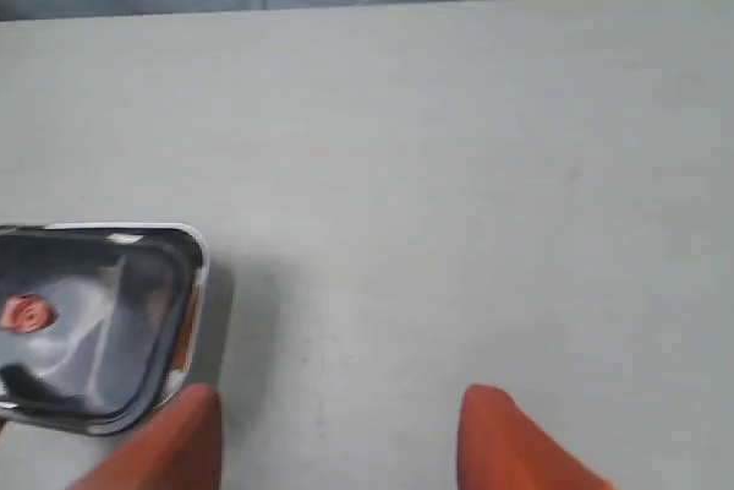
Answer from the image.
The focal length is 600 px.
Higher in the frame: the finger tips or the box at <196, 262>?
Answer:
The box at <196, 262>
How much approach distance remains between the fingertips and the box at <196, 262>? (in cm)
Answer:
~32.0 centimeters
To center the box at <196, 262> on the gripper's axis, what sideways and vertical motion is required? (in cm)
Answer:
Left 10.7 centimeters and down 8.0 centimeters
